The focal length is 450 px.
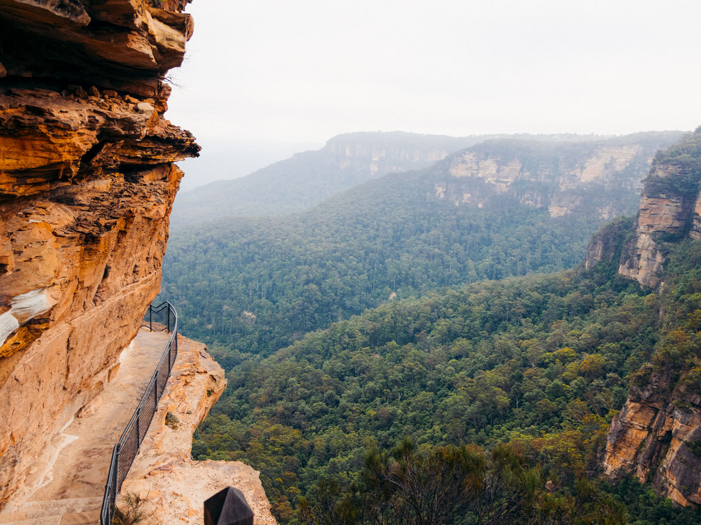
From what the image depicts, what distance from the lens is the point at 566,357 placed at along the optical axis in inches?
1252

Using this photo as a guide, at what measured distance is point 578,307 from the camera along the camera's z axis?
140 ft

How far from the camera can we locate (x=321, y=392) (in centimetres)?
3594

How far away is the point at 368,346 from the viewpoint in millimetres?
46750

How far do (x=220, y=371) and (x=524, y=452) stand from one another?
634 inches

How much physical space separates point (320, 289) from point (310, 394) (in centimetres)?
4026

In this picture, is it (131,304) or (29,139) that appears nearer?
(29,139)

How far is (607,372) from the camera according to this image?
28266mm

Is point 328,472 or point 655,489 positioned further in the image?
point 328,472

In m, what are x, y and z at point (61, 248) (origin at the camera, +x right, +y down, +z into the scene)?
(-3.65, -0.17, 5.61)

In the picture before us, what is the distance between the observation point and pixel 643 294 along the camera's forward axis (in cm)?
4000

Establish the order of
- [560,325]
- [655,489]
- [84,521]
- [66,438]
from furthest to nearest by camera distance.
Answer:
[560,325]
[655,489]
[66,438]
[84,521]

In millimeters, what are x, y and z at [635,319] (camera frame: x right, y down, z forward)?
(20995, 4199, 32812)

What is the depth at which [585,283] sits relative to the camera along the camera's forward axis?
47.7 metres

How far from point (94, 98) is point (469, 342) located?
133 feet

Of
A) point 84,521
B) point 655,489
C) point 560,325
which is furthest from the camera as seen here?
point 560,325

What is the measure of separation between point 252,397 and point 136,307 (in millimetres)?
29921

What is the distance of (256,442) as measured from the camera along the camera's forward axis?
88.6 feet

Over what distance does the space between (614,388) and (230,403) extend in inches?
1084

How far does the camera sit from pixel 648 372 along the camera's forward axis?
21484mm

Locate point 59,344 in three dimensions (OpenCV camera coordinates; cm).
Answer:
(-419, 118, 640)

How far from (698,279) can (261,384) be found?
33365 millimetres

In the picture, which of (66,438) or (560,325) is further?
(560,325)
